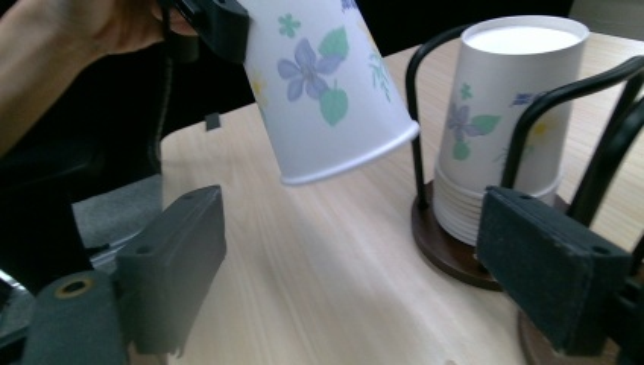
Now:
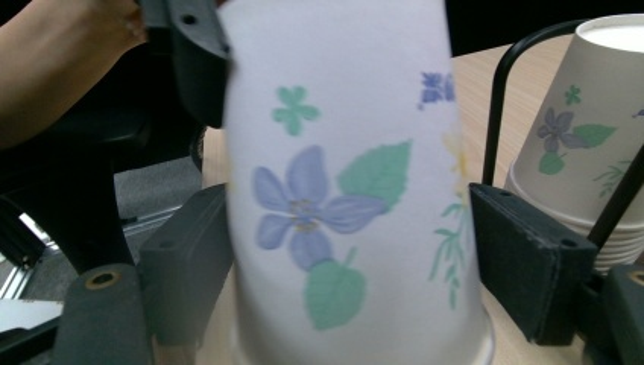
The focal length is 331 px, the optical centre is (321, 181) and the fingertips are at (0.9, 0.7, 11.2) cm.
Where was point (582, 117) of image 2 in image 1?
[475, 109]
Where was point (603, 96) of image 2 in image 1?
[487, 91]
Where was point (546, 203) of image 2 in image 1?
[462, 184]
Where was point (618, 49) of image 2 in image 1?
[491, 52]
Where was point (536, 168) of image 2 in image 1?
[451, 155]
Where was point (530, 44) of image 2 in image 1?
[432, 49]
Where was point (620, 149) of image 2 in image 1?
[507, 134]
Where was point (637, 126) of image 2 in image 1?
[514, 114]
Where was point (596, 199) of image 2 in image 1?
[498, 177]
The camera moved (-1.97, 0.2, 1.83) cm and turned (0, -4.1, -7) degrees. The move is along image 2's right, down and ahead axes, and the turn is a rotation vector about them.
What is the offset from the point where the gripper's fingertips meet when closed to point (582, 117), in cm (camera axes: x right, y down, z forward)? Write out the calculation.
Match in image 1: (475, 109)
Lens distortion: small
Without the rotation = (475, 109) rotated by (0, 4.1, 7) degrees = (513, 128)
Parallax in x = 513 - 582 = -69 px
Pixels from centre = 513 - 321 = 192 px
Depth = (focal length * move right - pixels from centre * move ahead) / parallax = (331 * (-1.97) - 192 * 1.83) / (-69) = (-652.07 - 351.36) / (-69) = -1003.43 / (-69) = 14.5 cm
Right of the camera: about 11.6 cm
Down from the camera: about -2.8 cm
Offset = (right, down, depth) - fingertips = (11.6, -2.8, 14.5) - (0.9, 0.7, 11.2) = (10.7, -3.5, 3.3) cm
Between the fingers? no
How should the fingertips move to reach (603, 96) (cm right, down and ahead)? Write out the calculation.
Match in image 1: (487, 91)
Lens distortion: small
Without the rotation = (487, 91) rotated by (0, 4.1, 7) degrees = (528, 111)
Parallax in x = 528 - 603 = -75 px
Pixels from centre = 528 - 321 = 207 px
Depth = (focal length * move right - pixels from centre * move ahead) / parallax = (331 * (-1.97) - 207 * 1.83) / (-75) = (-652.07 - 378.81) / (-75) = -1030.88 / (-75) = 13.7 cm
Right of the camera: about 11.8 cm
Down from the camera: about -3.6 cm
Offset = (right, down, depth) - fingertips = (11.8, -3.6, 13.7) - (0.9, 0.7, 11.2) = (10.9, -4.3, 2.5) cm
Between the fingers? no
